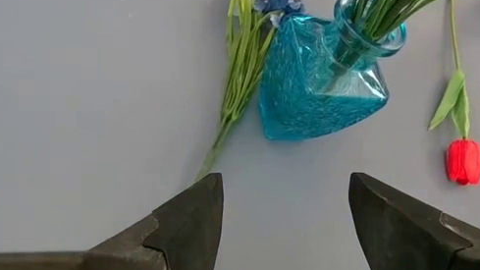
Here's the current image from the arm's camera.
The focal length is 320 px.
How far from the tips of my gripper is the blue vase?
=> Around 10.4 cm
